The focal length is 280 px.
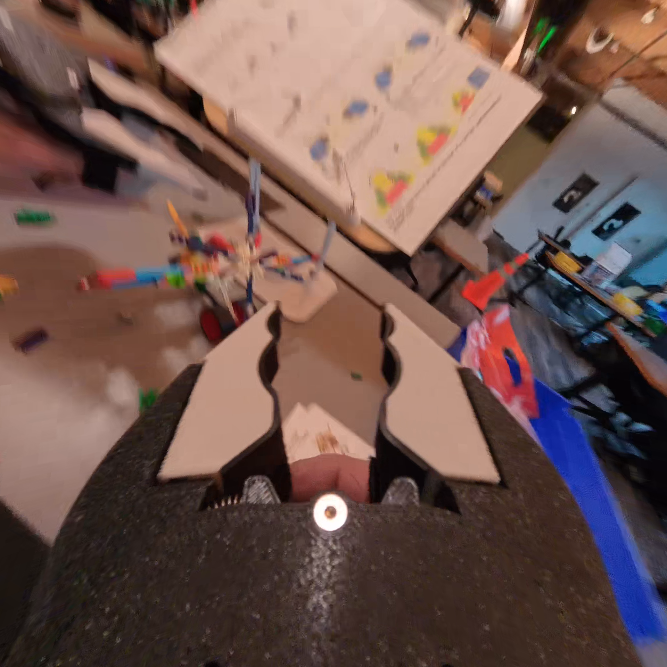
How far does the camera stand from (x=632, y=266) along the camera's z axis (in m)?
4.771

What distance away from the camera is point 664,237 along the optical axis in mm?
4704

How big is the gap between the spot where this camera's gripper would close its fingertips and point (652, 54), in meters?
7.055

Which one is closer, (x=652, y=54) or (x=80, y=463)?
(x=80, y=463)

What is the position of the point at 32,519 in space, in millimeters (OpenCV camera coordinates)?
(-199, 123, 185)

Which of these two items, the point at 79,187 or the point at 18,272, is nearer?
the point at 18,272

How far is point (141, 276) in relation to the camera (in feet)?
0.731

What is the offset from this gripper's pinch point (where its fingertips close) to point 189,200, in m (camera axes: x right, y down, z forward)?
(-0.259, -0.223, 0.349)

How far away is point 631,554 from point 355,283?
0.510 meters

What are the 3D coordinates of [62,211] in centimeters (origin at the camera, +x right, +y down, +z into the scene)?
(-34.8, -15.7, 35.9)

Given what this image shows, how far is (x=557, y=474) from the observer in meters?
0.062

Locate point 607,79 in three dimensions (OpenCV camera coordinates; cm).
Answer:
(452.7, -420.5, 462.5)

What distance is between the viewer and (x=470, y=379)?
87mm

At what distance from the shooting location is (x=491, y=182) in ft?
9.871

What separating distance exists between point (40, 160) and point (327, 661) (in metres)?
0.358

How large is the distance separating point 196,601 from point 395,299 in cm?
60.9

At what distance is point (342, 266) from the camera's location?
0.602 meters

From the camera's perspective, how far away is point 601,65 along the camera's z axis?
14.855 feet

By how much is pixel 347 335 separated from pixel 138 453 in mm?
403

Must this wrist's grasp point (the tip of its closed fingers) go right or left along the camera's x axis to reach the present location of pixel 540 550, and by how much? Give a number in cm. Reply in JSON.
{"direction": "right", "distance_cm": 3.6}

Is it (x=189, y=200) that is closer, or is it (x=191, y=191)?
(x=191, y=191)

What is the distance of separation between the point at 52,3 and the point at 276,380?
0.893m

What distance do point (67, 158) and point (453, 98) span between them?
43.3cm

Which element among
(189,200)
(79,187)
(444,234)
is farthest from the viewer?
(444,234)

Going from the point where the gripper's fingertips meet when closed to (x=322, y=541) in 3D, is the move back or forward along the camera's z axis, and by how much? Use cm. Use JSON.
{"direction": "back", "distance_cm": 10.4}

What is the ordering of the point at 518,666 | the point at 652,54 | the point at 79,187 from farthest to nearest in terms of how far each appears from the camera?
the point at 652,54
the point at 79,187
the point at 518,666

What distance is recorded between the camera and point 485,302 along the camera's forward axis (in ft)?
10.259
